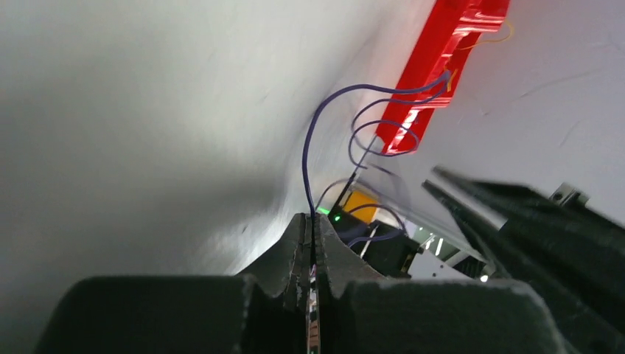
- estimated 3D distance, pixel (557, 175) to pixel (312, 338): 25.8 inches
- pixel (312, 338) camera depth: 4.3 inches
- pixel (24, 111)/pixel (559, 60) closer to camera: Pixel (24, 111)
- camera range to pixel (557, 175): 22.8 inches
